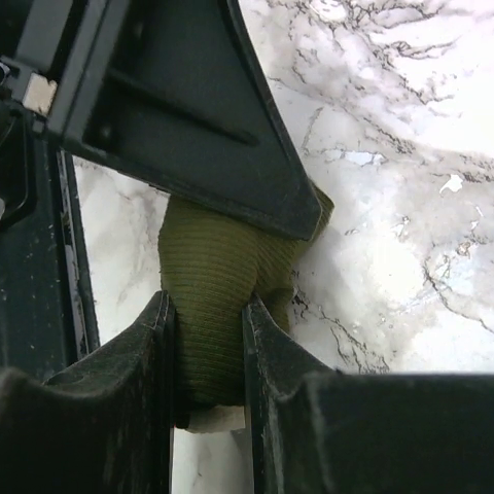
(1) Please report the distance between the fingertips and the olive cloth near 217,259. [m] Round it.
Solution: 0.03 meters.
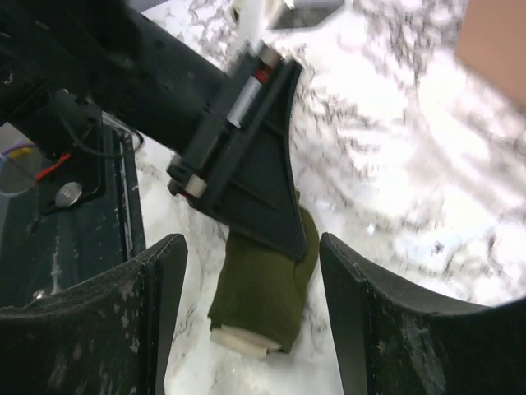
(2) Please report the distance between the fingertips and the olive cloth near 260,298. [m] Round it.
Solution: 0.06 meters.
